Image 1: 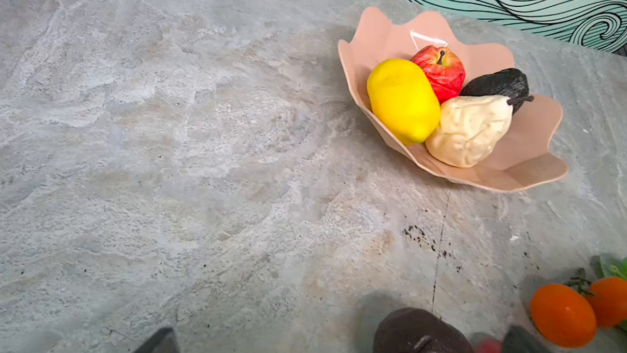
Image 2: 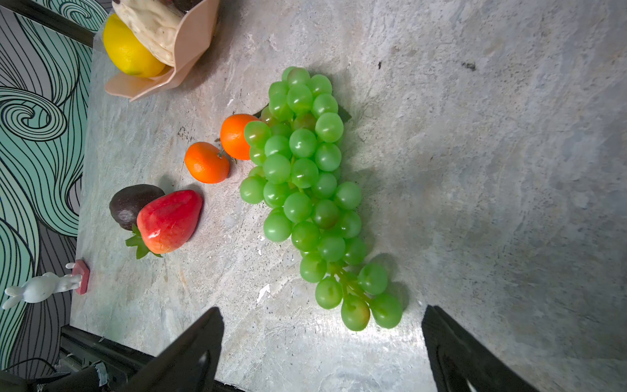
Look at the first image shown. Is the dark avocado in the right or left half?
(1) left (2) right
2

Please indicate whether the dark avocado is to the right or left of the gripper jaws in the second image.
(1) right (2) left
2

